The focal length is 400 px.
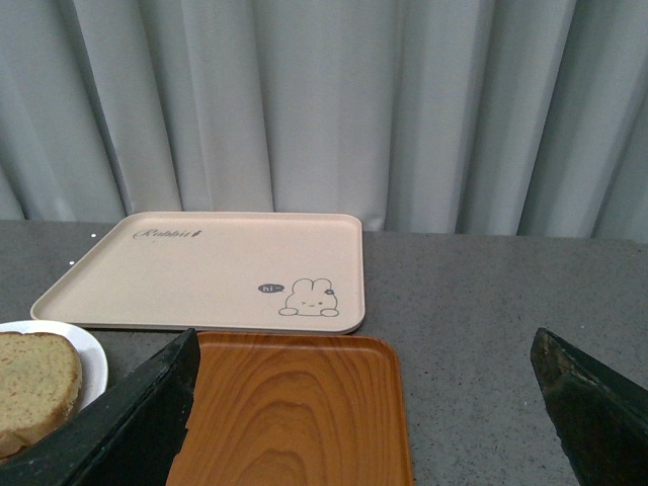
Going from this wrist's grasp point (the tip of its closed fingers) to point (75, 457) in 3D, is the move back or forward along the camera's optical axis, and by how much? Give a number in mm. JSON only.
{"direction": "back", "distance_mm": 40}

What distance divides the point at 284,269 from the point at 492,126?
1.177ft

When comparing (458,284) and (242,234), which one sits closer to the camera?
(458,284)

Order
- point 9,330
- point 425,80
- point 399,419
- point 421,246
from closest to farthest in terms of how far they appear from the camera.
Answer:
point 399,419 → point 9,330 → point 425,80 → point 421,246

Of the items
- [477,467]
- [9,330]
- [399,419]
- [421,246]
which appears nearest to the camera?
[477,467]

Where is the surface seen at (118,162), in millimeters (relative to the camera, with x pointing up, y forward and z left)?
(132, 618, 317)

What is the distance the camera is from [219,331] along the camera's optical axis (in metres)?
0.438

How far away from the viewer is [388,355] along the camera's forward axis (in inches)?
15.79

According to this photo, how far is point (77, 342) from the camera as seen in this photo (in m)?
0.386

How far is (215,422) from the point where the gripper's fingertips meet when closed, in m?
0.292

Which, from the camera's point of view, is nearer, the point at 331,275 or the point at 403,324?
the point at 403,324

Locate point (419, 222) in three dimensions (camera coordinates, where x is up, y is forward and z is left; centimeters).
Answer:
(4.1, 64.3, -15.2)

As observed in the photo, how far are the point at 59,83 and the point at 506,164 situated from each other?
0.635 metres

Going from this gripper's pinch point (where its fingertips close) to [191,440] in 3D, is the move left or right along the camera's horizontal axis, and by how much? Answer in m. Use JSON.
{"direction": "left", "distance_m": 0.117}

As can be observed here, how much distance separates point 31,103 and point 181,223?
257 mm

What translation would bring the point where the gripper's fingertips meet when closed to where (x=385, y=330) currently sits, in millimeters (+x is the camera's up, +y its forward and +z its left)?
(-68, 343, -59)

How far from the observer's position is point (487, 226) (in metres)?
0.642

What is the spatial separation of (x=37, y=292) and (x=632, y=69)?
2.610 feet

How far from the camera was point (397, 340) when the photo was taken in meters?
0.429

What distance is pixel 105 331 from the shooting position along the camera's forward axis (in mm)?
447

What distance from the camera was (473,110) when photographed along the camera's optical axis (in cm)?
54.9

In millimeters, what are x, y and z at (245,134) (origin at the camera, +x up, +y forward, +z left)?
(162, 573, 112)

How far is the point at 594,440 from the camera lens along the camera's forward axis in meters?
0.079

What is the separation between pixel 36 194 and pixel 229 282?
0.403 metres

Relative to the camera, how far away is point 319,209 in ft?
2.112

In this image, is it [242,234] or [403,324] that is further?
[242,234]

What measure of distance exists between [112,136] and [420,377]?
1.704 feet
